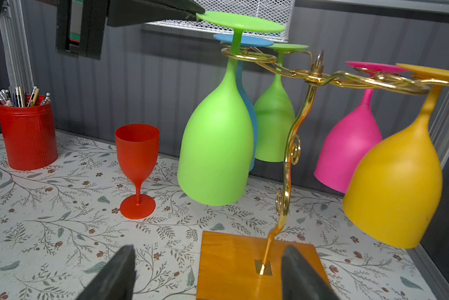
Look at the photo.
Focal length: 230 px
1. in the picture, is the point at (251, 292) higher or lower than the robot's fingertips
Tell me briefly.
In the picture, the point at (251, 292) appears lower than the robot's fingertips.
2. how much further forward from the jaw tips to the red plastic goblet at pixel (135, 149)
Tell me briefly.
Roughly 29.2 cm ahead of the tips.
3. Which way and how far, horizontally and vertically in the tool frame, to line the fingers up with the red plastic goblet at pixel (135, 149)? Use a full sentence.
It's 12.8 cm to the left and 13.6 cm down in the gripper's frame.
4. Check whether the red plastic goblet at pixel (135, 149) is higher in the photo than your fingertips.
Yes.
